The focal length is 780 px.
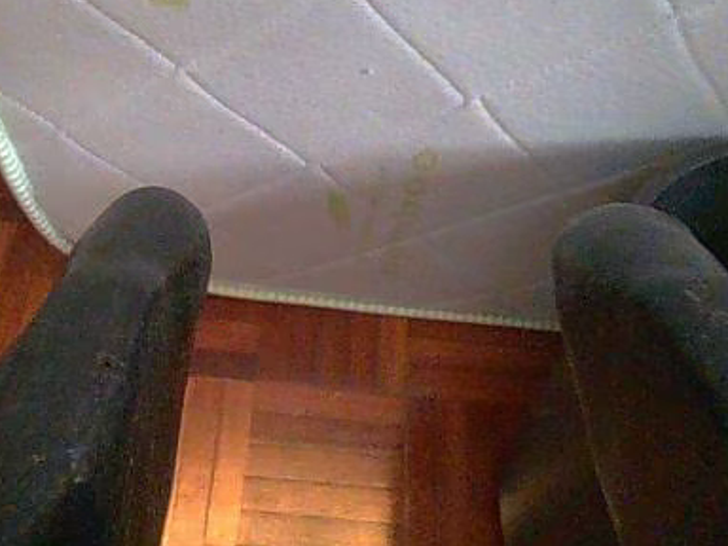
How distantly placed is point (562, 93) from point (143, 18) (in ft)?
0.713

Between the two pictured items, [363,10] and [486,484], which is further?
[486,484]

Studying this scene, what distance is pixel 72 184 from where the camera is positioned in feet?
1.665

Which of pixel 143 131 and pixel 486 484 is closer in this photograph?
pixel 143 131

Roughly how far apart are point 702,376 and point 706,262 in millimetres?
17

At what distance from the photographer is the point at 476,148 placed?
45.3 cm

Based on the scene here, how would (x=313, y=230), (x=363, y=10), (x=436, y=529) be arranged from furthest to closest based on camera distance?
(x=436, y=529), (x=313, y=230), (x=363, y=10)

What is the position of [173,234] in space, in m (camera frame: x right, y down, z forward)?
(-0.022, -0.005, 0.088)

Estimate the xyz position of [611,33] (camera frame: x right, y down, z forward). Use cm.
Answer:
(11.7, -11.4, 36.2)

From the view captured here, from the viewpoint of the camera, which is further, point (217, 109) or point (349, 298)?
point (349, 298)

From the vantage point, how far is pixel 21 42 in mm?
376

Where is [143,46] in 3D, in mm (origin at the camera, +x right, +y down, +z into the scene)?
(-112, -114, 377)

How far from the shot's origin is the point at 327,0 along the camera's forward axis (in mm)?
346

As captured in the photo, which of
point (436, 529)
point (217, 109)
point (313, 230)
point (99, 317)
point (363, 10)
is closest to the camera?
point (99, 317)

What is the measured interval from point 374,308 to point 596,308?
59.8cm

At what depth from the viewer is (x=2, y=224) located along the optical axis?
0.680m

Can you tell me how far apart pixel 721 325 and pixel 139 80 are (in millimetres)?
380

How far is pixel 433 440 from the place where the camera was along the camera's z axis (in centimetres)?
66.0

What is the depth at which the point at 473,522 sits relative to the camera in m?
0.638

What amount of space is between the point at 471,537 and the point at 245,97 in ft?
1.320

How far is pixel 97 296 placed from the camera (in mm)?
72

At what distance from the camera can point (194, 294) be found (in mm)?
92

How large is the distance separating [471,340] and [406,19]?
0.392m
